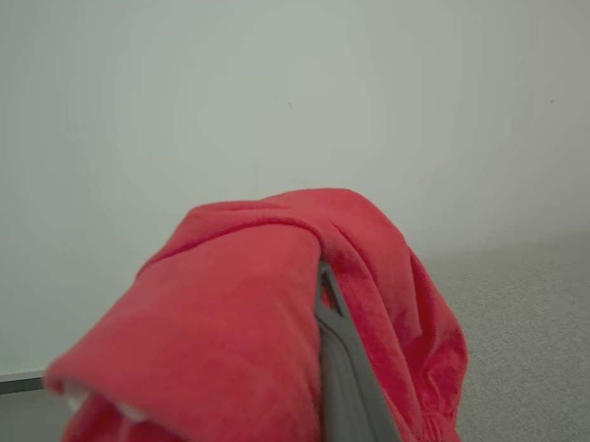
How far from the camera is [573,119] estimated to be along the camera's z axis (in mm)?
632

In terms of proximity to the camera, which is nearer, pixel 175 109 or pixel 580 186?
pixel 175 109

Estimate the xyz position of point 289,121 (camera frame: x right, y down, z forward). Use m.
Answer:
(-0.011, -0.190, 0.618)

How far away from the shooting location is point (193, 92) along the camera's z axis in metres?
0.596

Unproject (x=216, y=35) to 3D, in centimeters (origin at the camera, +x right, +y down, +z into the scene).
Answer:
(-13.7, -32.2, 56.9)

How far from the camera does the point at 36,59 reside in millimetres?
565

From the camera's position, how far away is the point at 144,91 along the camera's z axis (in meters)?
0.591

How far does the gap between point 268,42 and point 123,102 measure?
0.938ft

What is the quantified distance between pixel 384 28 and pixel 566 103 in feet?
1.370

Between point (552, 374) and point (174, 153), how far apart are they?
0.650 m

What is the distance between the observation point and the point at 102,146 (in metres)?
0.615

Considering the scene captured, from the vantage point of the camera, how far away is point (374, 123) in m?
0.625

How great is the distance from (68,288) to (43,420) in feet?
1.064

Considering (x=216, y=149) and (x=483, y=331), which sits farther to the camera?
(x=216, y=149)

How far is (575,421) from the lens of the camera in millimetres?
192

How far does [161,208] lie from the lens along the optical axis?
2.158 feet

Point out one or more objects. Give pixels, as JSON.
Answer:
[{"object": "clothing", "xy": [221, 325]}]

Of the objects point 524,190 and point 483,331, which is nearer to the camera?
point 483,331
